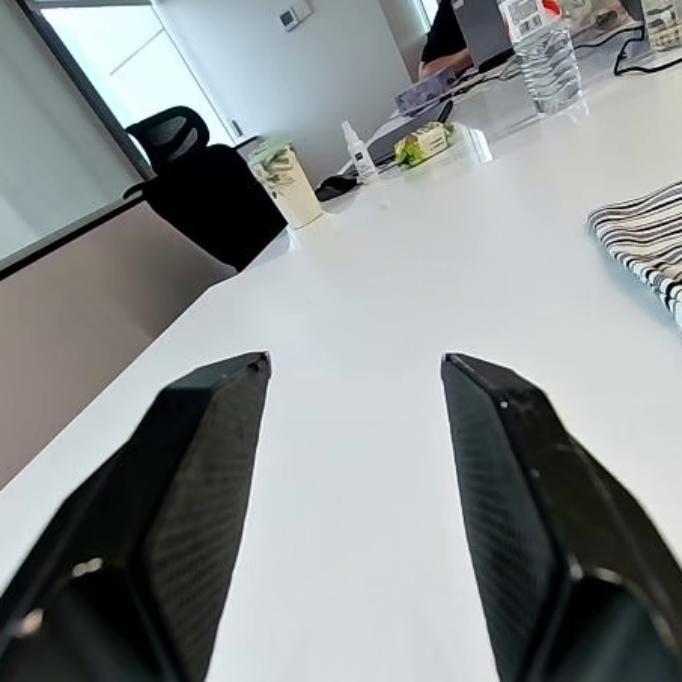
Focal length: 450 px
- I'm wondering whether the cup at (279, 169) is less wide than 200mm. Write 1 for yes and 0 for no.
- 1
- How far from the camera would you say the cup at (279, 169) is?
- 81.8cm.
